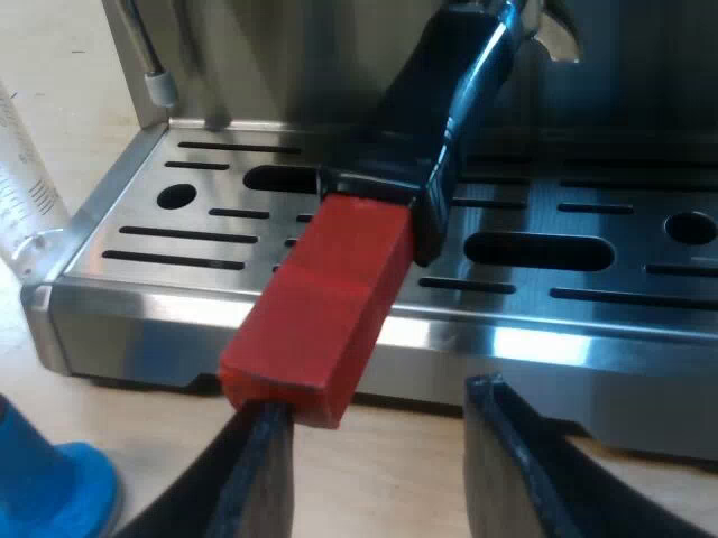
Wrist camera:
What's the depth to the blue tamper seen at (x=45, y=488)?
1: 25.2 centimeters 2: 40.4 centimeters 3: 15.7 centimeters 4: 9.8 centimeters
1: 25.2 centimeters
Roughly how far is pixel (x=564, y=163) from the steam wand seen at (x=152, y=62) in the actual scene?
1: 9.0 centimeters 2: 19.4 centimeters
2: 19.4 centimeters
Quick sanity check: the slotted steel drip tray seen at (x=168, y=252) more than 23 centimeters out from the camera?
1: Yes 2: No
1: Yes
